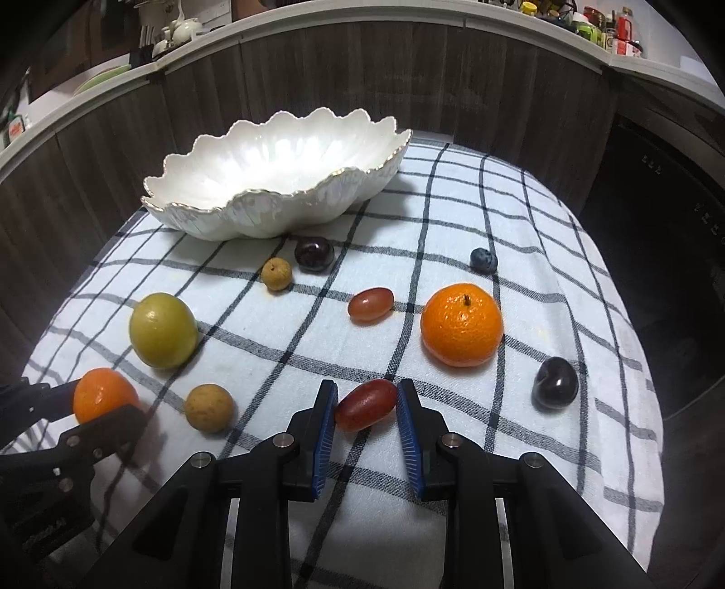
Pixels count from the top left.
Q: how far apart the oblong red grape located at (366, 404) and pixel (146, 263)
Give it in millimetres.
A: Best guess: 265 millimetres.
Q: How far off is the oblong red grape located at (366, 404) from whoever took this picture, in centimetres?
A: Roughly 11.5 centimetres from the viewpoint.
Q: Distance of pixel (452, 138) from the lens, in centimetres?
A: 59.3 centimetres or so.
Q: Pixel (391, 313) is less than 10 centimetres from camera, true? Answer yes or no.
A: No
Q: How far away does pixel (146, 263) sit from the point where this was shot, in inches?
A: I'd estimate 8.7 inches.
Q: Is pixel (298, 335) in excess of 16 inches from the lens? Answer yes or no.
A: No
